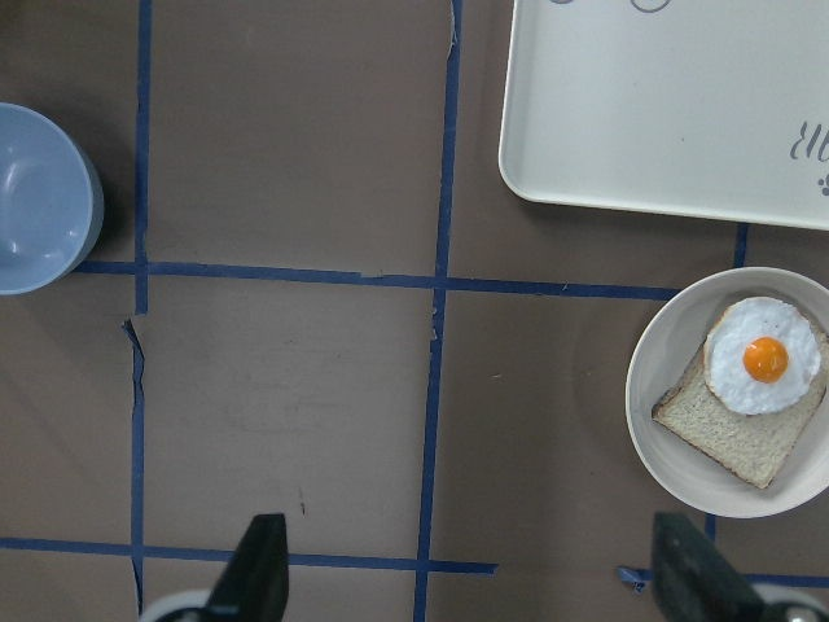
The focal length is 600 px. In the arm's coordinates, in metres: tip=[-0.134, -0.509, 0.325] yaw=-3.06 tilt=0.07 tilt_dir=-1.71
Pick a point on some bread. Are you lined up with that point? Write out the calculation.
Bread: pixel (753, 446)
Where the gripper would land: (431, 364)
Offset right in the image: about 0.254 m
Offset up in the image: about -0.068 m
Image right, in the arm's axes = (cos(yaw), sin(yaw)) = (cos(-3.06), sin(-3.06)) = (-0.997, -0.082)
Image up, in the arm's axes = (-sin(yaw), cos(yaw)) = (0.082, -0.997)
Move = offset right * image right + offset up * image up = 0.254 * (-0.997, -0.082) + (-0.068) * (0.082, -0.997) = (-0.259, 0.047) m
Target = tip + move = (-0.134, -0.509) + (-0.259, 0.047) = (-0.393, -0.462) m
Length of the move = sqrt((-0.259)^2 + 0.047^2) = 0.263 m
Lined up (within 0.02 m)? 0.263 >= 0.02, so no
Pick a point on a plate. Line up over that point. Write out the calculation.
Plate: pixel (675, 333)
Where the gripper would land: (431, 364)
Offset right in the image: about 0.196 m
Offset up in the image: about 0.022 m
Image right, in the arm's axes = (cos(yaw), sin(yaw)) = (cos(-3.06), sin(-3.06)) = (-0.997, -0.082)
Image up, in the arm's axes = (-sin(yaw), cos(yaw)) = (0.082, -0.997)
Move = offset right * image right + offset up * image up = 0.196 * (-0.997, -0.082) + 0.022 * (0.082, -0.997) = (-0.194, -0.038) m
Target = tip + move = (-0.134, -0.509) + (-0.194, -0.038) = (-0.328, -0.547) m
Length of the move = sqrt((-0.194)^2 + (-0.038)^2) = 0.198 m
Lined up before moving (within 0.02 m)? 0.198 >= 0.02, so no
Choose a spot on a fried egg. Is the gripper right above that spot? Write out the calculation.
Fried egg: pixel (760, 349)
Where the gripper would land: (431, 364)
Offset right in the image: about 0.252 m
Offset up in the image: about 0.011 m
Image right, in the arm's axes = (cos(yaw), sin(yaw)) = (cos(-3.06), sin(-3.06)) = (-0.997, -0.082)
Image up, in the arm's axes = (-sin(yaw), cos(yaw)) = (0.082, -0.997)
Move = offset right * image right + offset up * image up = 0.252 * (-0.997, -0.082) + 0.011 * (0.082, -0.997) = (-0.250, -0.032) m
Target = tip + move = (-0.134, -0.509) + (-0.250, -0.032) = (-0.384, -0.541) m
Length of the move = sqrt((-0.250)^2 + (-0.032)^2) = 0.252 m
Lined up (within 0.02 m)? 0.252 >= 0.02, so no
